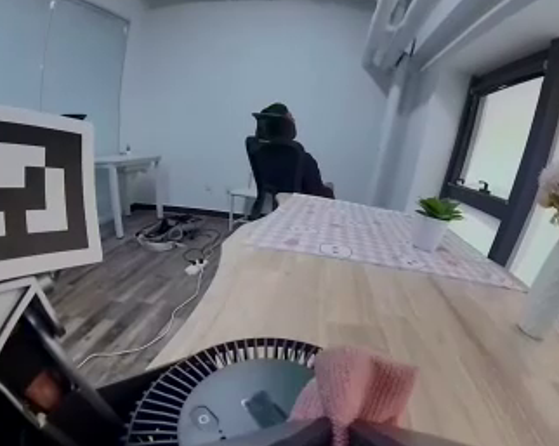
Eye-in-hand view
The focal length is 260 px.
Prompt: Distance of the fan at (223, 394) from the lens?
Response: around 0.113 m

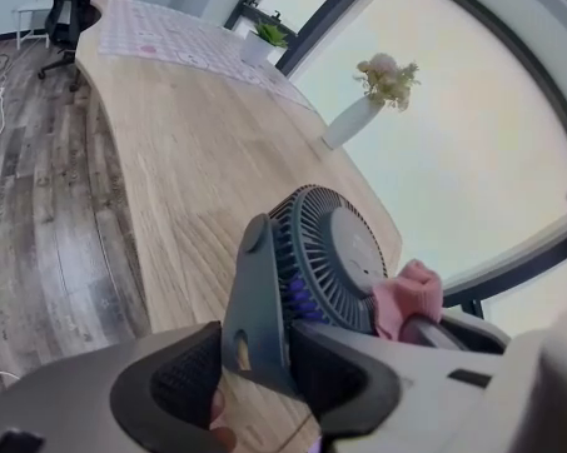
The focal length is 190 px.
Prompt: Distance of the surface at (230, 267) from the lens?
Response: around 0.175 m

